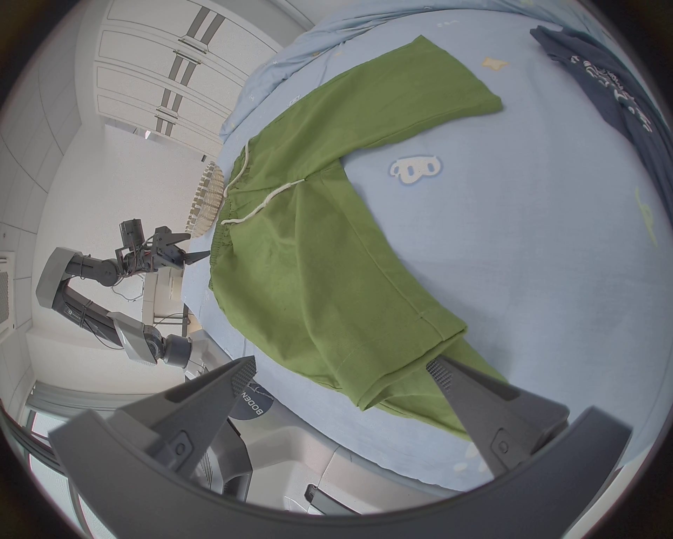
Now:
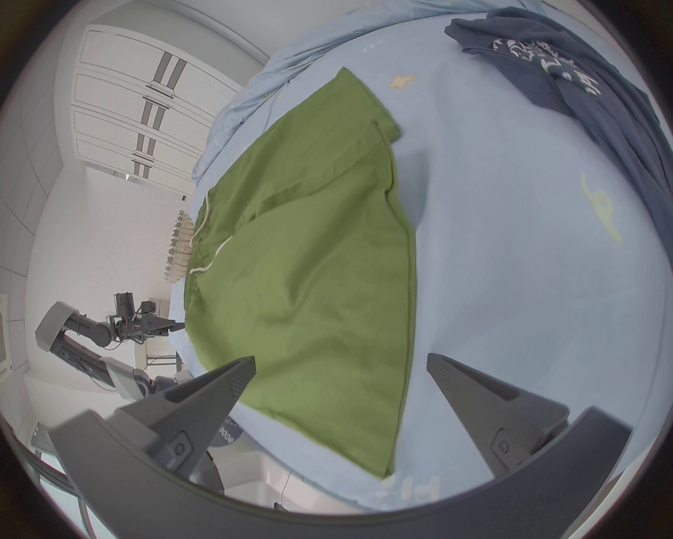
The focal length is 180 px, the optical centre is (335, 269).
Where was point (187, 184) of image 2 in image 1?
[211, 143]
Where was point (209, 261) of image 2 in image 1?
[247, 212]
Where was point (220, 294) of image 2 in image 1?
[263, 245]
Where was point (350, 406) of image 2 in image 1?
hidden
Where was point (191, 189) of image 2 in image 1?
[215, 148]
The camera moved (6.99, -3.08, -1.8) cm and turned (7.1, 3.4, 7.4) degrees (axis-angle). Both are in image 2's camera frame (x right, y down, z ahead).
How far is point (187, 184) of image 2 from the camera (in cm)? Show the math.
Same point in image 1: (211, 143)
Lens distortion: too large to triangulate
Depth by eye ≈ 149.7 cm
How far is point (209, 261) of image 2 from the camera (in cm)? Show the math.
Same point in image 1: (247, 212)
Lens distortion: too large to triangulate
Depth by eye ≈ 34.4 cm
